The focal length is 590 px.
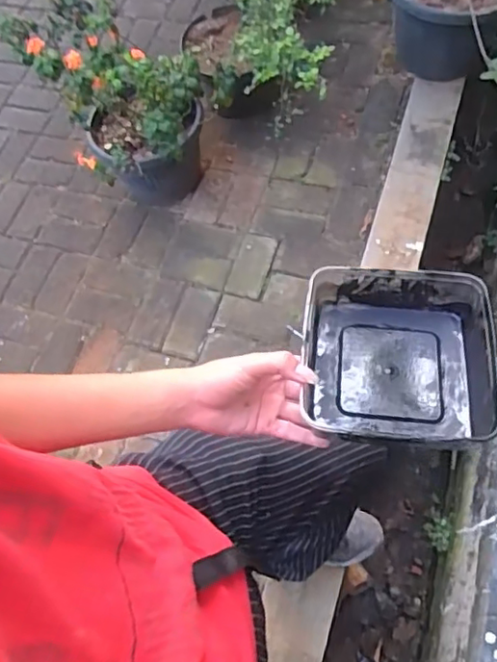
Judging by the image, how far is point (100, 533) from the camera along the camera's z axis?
394mm

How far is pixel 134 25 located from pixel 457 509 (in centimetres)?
197.6

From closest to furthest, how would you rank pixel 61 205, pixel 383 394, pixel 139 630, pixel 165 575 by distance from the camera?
pixel 139 630 → pixel 165 575 → pixel 383 394 → pixel 61 205

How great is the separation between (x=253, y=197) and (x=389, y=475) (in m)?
0.927

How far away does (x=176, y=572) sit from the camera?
0.468m

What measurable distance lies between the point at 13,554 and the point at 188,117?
1.408 metres

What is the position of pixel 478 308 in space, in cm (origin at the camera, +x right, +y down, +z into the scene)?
(20.9, -2.1, 53.7)

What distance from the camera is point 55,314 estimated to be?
65.49 inches

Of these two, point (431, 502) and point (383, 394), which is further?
point (431, 502)

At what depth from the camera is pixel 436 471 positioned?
185.4cm

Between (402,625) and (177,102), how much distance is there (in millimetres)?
1513

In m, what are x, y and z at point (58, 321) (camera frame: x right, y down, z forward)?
(-0.533, -0.027, 1.650)

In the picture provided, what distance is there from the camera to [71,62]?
119.0 cm

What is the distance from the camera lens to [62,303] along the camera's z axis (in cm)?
169.1

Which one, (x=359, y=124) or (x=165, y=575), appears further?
(x=359, y=124)

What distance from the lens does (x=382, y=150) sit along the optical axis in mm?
1788

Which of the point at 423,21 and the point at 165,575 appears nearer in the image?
the point at 165,575

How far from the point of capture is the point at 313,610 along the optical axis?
1104 mm

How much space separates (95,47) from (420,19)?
84.6 cm

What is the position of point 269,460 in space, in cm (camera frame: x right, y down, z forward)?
(2.3, 14.2, 66.0)

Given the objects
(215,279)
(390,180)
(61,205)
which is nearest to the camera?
(390,180)

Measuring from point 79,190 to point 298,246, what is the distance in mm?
719

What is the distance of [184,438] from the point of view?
2.186 ft
